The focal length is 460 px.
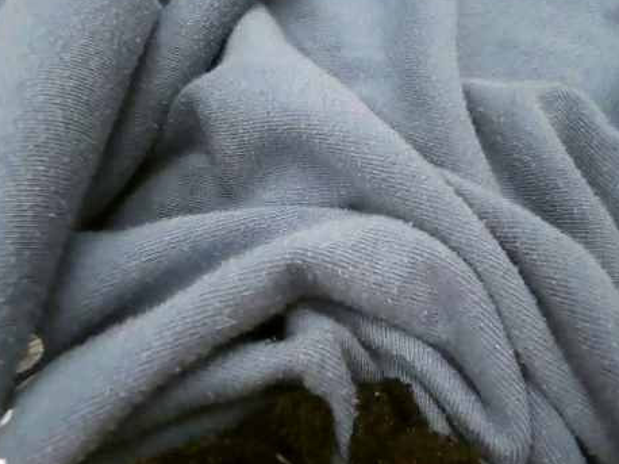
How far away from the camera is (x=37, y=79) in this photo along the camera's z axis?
87mm

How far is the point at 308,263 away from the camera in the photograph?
8.7 centimetres

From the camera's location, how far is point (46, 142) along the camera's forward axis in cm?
8.6

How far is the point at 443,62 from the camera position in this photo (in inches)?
4.34

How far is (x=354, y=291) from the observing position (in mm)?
89

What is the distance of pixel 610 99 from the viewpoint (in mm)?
113

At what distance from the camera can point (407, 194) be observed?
94 millimetres

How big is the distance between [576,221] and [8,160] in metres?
0.114

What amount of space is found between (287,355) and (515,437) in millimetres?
47

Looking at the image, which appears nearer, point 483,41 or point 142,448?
point 142,448

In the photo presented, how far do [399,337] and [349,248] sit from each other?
2.1cm

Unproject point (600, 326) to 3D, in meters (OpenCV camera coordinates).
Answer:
(0.056, 0.018, 0.088)

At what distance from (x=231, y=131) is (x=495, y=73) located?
71mm

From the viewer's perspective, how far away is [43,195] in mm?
86

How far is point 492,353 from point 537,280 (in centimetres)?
1.8

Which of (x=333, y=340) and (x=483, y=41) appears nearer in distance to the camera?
(x=333, y=340)

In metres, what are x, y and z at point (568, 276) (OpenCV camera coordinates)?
(0.051, 0.009, 0.090)

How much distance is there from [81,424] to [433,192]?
0.079m

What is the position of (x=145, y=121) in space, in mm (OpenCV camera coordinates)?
(-39, -26, 109)

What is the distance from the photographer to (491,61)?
122 millimetres
